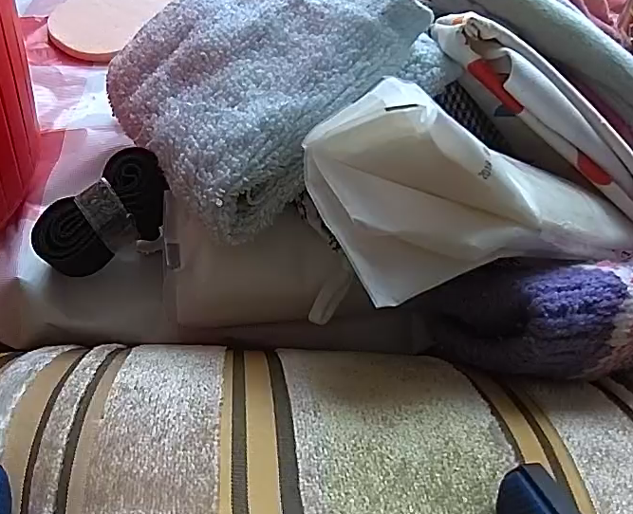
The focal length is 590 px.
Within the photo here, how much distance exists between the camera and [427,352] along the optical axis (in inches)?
6.69

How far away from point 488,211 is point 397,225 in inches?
0.88

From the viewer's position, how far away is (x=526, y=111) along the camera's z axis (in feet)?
0.544

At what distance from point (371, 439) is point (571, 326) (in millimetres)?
57

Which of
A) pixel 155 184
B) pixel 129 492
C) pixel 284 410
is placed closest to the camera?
pixel 129 492

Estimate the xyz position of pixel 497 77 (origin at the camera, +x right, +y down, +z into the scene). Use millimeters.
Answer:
(55, -53, 163)

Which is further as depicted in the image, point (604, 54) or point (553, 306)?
point (604, 54)

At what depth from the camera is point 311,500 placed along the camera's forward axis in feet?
0.340

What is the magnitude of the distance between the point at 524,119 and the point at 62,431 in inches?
6.02

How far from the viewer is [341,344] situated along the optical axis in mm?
183

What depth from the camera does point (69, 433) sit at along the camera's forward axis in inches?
4.49

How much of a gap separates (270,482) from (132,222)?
0.107 meters

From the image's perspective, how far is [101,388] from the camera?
0.130 metres

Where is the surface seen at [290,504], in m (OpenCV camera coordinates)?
(-0.004, 0.046, 0.103)

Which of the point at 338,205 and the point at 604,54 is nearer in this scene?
the point at 338,205

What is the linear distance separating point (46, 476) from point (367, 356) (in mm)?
88

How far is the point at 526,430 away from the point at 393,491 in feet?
0.133

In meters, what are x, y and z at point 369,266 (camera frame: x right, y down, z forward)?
(0.011, 0.002, 0.125)

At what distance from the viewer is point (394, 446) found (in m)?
0.119

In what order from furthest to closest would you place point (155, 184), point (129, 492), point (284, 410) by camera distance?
point (155, 184)
point (284, 410)
point (129, 492)

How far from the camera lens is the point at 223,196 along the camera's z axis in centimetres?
15.1

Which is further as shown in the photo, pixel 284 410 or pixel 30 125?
pixel 30 125

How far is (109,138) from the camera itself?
0.232 metres
